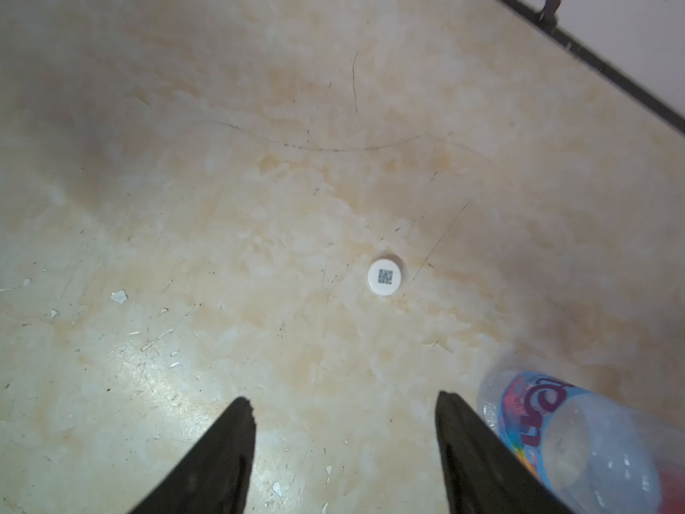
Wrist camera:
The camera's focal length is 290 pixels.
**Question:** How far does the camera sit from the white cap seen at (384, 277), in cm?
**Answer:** I'd say 24.4cm.

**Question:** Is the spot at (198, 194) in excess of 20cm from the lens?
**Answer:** yep

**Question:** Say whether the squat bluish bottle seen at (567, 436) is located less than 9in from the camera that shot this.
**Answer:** yep

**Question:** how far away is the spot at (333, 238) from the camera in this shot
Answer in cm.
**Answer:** I'd say 25.8cm.

